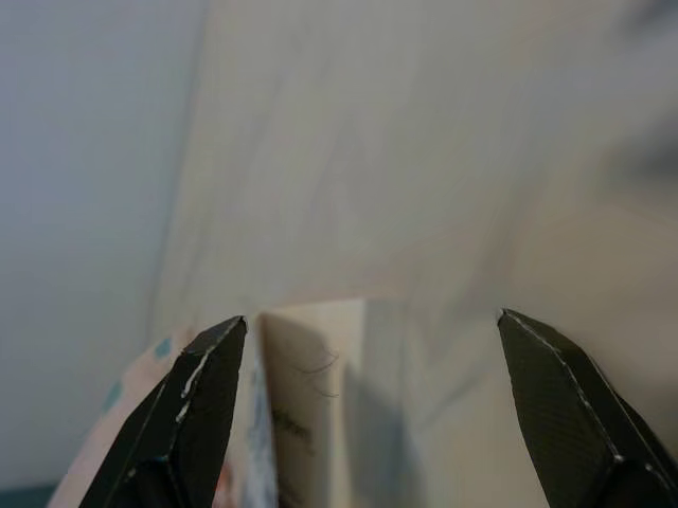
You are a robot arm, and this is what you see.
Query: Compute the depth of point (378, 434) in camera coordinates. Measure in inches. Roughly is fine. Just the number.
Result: 5
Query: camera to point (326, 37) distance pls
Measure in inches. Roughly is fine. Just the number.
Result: 9
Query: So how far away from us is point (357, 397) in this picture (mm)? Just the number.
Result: 144
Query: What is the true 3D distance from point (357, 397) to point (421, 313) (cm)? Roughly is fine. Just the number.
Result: 4
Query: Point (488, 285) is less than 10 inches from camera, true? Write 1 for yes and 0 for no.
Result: 1
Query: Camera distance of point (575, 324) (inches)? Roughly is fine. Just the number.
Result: 4
